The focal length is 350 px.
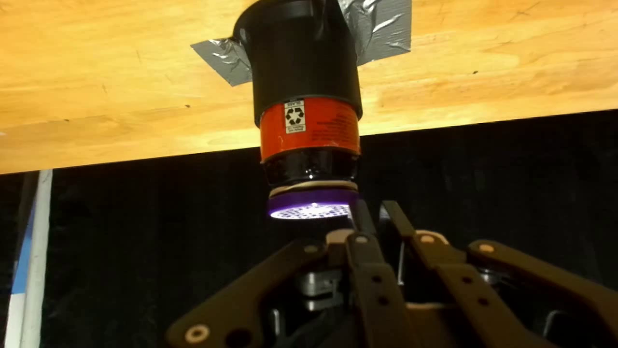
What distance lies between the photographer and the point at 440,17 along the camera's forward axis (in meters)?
0.27

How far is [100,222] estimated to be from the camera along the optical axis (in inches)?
32.00

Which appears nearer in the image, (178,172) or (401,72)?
(401,72)

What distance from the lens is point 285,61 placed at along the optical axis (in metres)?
0.24

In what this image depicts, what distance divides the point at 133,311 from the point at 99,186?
29.7cm

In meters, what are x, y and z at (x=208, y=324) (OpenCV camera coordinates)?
(-0.025, 0.036, 0.086)

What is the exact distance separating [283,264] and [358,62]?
0.822 feet

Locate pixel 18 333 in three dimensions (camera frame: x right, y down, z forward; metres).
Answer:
(-0.640, 0.346, 0.777)

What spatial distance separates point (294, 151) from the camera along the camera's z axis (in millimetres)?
226

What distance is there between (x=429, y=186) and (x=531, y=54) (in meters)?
0.48

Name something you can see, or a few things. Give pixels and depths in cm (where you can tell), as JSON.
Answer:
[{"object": "jar", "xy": [311, 140], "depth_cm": 22.6}, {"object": "rubber band", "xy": [314, 184]}]

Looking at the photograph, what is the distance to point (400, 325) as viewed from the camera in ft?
0.25

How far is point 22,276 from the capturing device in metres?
0.79

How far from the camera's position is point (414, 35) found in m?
0.29

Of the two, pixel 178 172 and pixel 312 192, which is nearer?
pixel 312 192

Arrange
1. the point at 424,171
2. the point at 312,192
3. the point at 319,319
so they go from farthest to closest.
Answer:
the point at 424,171 → the point at 312,192 → the point at 319,319

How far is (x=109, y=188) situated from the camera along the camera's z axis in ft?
2.72

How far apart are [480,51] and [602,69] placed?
15.9cm
